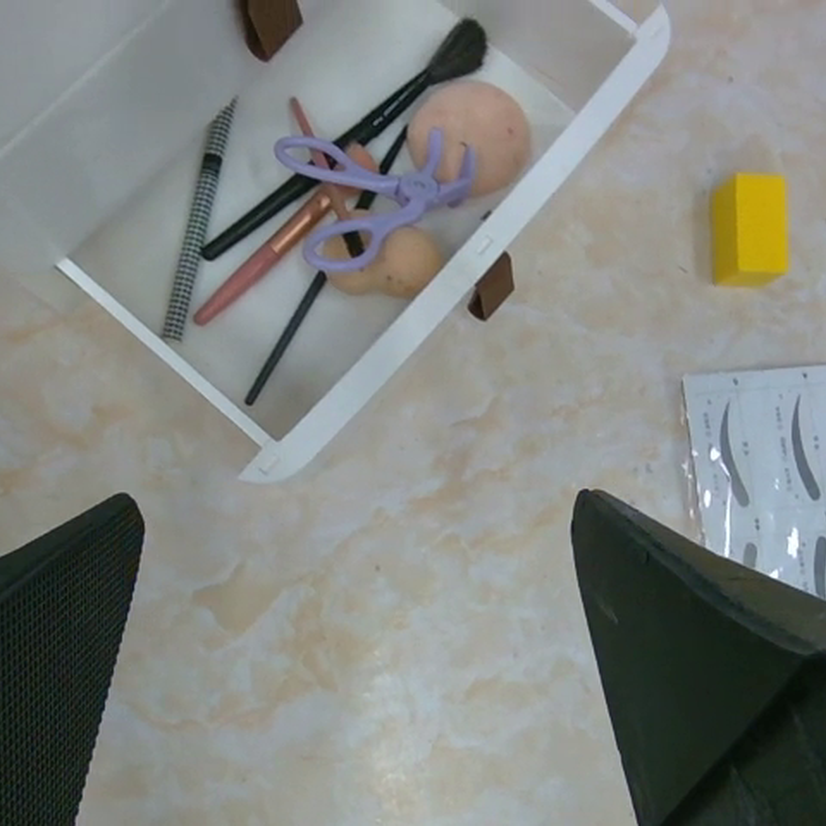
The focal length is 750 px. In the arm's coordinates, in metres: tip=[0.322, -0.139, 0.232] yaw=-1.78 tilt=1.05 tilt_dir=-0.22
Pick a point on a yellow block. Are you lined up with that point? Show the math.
Yellow block: pixel (752, 197)
Going straight down, the gripper lands at: (345, 533)
Error right in the picture ≈ 0.199 m
Error up in the picture ≈ 0.162 m
Picture right, in the arm's axes = (cos(yaw), sin(yaw)) = (cos(-1.78), sin(-1.78)) = (-0.208, -0.978)
Picture up, in the arm's axes = (-sin(yaw), cos(yaw)) = (0.978, -0.208)
Move = error right · picture right + error up · picture up = 0.199 · (-0.208, -0.978) + 0.162 · (0.978, -0.208) = (0.117, -0.228) m
Target = tip + move = (0.322, -0.139) + (0.117, -0.228) = (0.439, -0.367) m
Length of the move = √(0.117² + (-0.228)²) = 0.256 m
Lined up (within 0.02 m)? 0.256 ≥ 0.02, so no
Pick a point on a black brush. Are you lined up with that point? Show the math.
Black brush: pixel (458, 59)
Going straight down, the gripper lands at: (345, 533)
Error right in the picture ≈ 0.055 m
Error up in the picture ≈ 0.229 m
Picture right, in the arm's axes = (cos(yaw), sin(yaw)) = (cos(-1.78), sin(-1.78)) = (-0.208, -0.978)
Picture up, in the arm's axes = (-sin(yaw), cos(yaw)) = (0.978, -0.208)
Move = error right · picture right + error up · picture up = 0.055 · (-0.208, -0.978) + 0.229 · (0.978, -0.208) = (0.213, -0.101) m
Target = tip + move = (0.322, -0.139) + (0.213, -0.101) = (0.535, -0.240) m
Length of the move = √(0.213² + (-0.101)²) = 0.236 m
Lined up (within 0.02 m)? 0.236 ≥ 0.02, so no
